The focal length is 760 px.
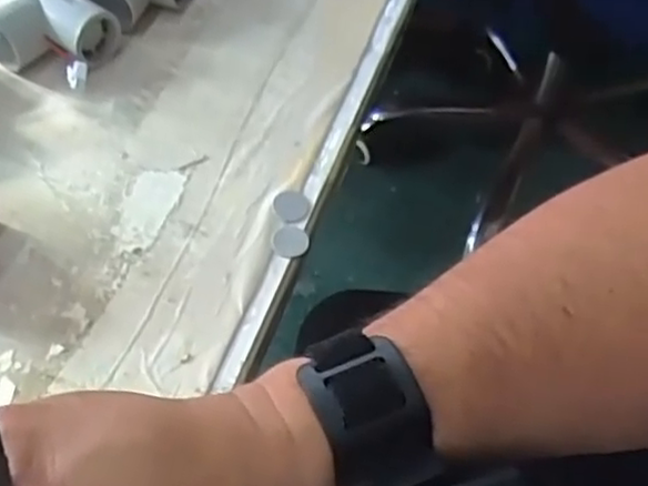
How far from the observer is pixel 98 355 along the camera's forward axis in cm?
32.3

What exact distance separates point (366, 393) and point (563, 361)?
0.222 feet

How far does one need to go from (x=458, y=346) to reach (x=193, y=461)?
0.310 ft

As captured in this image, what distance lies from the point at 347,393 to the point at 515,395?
5.7cm

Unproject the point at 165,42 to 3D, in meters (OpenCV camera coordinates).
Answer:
(-0.095, -0.121, 0.455)

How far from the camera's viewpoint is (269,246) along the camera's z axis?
1.191 feet

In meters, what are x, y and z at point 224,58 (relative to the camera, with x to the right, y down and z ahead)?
(-0.059, -0.109, 0.448)

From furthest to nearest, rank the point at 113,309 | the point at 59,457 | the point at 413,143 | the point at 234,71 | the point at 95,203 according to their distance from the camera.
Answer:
the point at 413,143
the point at 234,71
the point at 95,203
the point at 113,309
the point at 59,457

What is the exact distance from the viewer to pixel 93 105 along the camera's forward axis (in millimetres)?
417

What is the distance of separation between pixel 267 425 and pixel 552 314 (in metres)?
0.101

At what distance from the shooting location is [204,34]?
1.505 ft

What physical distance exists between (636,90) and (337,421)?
4.218 ft

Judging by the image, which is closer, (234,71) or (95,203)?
(95,203)

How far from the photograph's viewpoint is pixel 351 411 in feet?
0.790

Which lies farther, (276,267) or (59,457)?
(276,267)

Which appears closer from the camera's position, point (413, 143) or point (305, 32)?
point (305, 32)

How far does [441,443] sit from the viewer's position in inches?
10.12

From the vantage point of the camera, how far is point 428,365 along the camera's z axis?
25.3cm

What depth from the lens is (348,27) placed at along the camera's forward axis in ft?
1.512

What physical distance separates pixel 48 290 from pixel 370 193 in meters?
1.075

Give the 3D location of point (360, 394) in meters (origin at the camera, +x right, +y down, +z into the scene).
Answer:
(0.011, 0.048, 0.243)

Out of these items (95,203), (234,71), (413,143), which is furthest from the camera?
(413,143)

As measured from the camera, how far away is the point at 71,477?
0.203 metres
